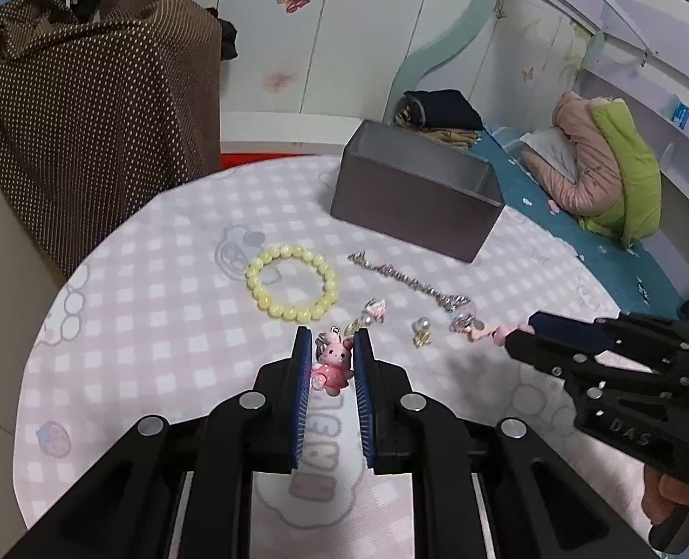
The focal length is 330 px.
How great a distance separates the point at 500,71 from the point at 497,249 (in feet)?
4.867

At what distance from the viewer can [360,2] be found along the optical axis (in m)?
0.937

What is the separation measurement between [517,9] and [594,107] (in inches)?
23.70

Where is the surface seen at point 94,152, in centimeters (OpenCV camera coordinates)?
(-47.2, -23.2, 45.9)

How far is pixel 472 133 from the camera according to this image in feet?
4.008

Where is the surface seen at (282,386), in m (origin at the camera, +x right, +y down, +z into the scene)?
(-0.018, 0.031, 0.091)

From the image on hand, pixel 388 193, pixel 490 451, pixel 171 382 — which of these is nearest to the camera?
pixel 490 451

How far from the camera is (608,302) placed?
12.06 inches

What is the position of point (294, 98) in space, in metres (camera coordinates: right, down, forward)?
(-0.203, -0.742, 1.206)

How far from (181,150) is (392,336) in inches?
20.27

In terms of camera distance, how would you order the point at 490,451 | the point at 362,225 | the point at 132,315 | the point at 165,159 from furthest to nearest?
the point at 165,159 → the point at 362,225 → the point at 132,315 → the point at 490,451

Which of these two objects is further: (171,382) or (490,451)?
(171,382)

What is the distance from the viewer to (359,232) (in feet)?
0.961

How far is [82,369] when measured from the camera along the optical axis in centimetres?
15.1

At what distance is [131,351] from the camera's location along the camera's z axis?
17.1cm

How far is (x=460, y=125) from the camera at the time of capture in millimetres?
1169

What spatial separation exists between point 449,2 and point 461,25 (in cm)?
12.0

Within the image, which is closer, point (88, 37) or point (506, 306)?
point (506, 306)

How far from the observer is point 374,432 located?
0.247 feet

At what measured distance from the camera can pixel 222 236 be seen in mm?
253

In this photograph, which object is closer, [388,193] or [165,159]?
[388,193]

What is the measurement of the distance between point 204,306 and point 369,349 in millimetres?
140

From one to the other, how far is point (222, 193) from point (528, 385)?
12.19 inches
